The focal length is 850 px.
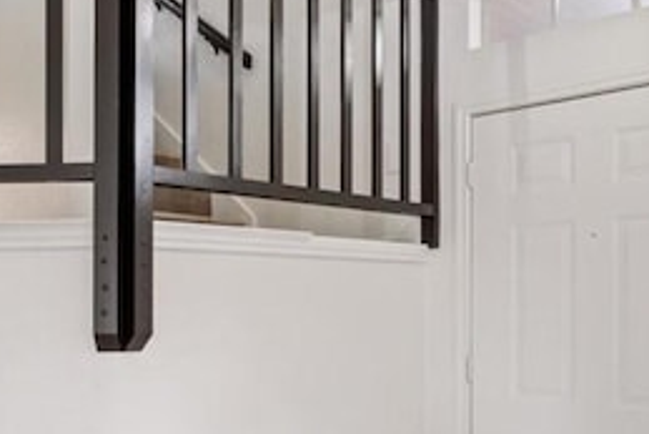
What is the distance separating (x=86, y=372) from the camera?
6.77 ft

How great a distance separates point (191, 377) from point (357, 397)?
2.57ft

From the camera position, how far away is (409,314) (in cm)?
318

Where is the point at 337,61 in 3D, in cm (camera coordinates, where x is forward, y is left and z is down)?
(351, -3, -60)

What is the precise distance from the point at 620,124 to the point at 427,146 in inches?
24.9

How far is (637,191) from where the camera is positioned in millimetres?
2871

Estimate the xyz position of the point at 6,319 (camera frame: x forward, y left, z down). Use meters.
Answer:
(2.05, 0.80, 0.26)

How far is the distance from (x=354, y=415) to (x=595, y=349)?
0.81 meters

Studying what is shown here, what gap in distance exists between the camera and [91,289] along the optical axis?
2.07m

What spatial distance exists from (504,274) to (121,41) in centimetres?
165

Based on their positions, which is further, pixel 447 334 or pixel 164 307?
pixel 447 334

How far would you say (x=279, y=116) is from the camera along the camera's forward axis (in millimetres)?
2563

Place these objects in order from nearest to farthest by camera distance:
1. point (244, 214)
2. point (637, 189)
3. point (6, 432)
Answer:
point (6, 432) → point (637, 189) → point (244, 214)

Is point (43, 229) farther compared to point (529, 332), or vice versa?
point (529, 332)

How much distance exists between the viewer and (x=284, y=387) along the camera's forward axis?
2593 millimetres

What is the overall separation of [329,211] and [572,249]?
0.95 m

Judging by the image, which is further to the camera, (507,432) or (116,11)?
(507,432)

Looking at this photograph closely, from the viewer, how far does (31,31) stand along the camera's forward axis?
282cm

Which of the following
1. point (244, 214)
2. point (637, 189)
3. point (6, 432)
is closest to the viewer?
point (6, 432)

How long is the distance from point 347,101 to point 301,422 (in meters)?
1.03

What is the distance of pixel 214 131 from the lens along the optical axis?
3.78 metres

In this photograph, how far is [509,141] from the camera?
3.13 metres

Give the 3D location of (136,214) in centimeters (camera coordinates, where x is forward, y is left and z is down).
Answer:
(200, 45, -1)
